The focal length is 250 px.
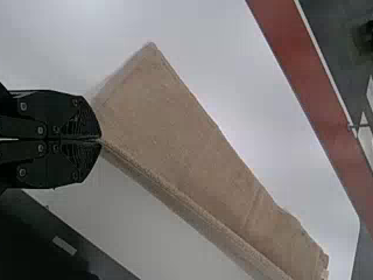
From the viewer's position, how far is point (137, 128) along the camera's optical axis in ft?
1.282

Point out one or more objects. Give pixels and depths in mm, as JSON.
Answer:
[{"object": "towel", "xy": [188, 152], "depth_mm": 446}]

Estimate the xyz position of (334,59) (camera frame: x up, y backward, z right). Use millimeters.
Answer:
(1108, -3433, 2029)

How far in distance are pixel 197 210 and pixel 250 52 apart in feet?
1.283

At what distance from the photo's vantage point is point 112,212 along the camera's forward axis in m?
0.355

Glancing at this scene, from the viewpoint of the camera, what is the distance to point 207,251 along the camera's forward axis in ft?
1.503

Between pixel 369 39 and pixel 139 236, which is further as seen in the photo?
pixel 369 39

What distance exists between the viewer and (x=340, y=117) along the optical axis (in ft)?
11.183

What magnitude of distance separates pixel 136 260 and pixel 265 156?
14.68 inches

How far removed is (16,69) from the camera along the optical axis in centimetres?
29.7

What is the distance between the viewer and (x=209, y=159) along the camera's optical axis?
47.5cm

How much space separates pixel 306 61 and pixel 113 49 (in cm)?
306.9

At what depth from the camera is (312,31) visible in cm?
306.4

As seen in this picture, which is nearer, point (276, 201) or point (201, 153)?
point (201, 153)

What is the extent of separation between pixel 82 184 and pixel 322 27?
3.802m

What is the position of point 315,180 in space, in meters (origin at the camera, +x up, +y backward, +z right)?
(-0.120, -0.755, 0.385)

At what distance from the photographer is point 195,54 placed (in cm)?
48.4

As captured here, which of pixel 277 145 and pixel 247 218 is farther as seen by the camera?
pixel 277 145
